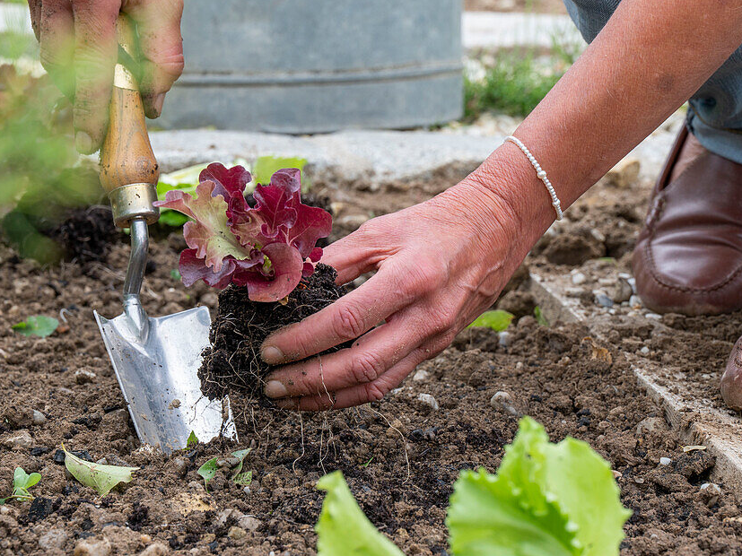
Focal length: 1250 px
estimated depth of the brown leather loafer seen at (711,236) - 98.3 centimetres.
the pearl bracelet seen at (540,175) depth from viewpoint - 72.5 centimetres.
the garden trowel depth (from camera) - 84.2 centimetres.
